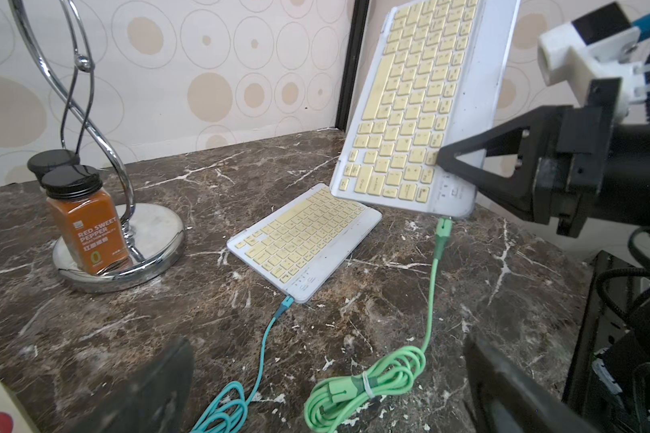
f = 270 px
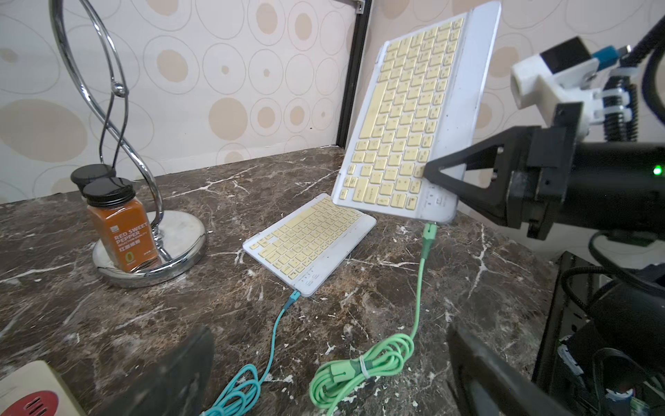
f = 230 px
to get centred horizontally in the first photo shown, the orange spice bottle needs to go right.
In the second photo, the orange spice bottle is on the left.
